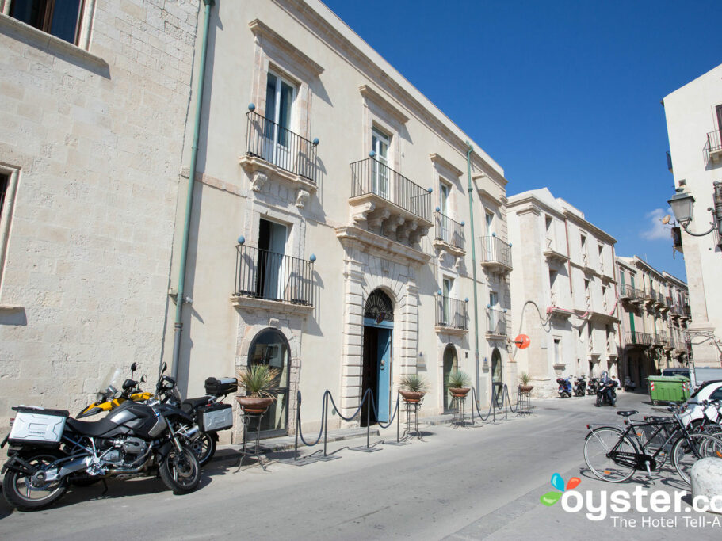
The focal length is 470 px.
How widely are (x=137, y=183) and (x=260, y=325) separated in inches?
141

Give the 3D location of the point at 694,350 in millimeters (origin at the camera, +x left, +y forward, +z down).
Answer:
(-14105, 19941, 3381)

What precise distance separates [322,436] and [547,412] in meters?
11.3

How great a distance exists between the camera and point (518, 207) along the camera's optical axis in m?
28.4

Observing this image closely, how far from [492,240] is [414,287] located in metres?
6.97

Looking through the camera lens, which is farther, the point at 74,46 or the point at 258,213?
the point at 258,213

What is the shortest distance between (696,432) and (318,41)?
12.0 m

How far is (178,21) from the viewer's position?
30.4ft

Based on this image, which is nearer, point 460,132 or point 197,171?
point 197,171

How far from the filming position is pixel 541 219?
2854 centimetres

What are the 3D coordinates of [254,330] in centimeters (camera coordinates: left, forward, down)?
(219, 967, 123)

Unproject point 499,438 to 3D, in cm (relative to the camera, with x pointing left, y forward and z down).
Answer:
(-329, 1121, 399)

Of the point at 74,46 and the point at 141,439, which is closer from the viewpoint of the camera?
the point at 141,439

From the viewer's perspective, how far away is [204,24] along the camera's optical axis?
967cm

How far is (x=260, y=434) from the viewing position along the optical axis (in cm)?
959

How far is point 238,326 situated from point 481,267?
12633 mm

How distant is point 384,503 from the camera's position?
5582mm

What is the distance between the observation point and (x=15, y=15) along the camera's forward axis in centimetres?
733

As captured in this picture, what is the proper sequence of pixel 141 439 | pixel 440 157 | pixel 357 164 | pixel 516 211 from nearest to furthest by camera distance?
pixel 141 439, pixel 357 164, pixel 440 157, pixel 516 211

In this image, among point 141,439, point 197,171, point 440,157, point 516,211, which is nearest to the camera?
point 141,439

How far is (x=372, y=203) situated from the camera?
1259cm

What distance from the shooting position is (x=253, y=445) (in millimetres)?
8940

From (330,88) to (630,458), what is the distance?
1091cm
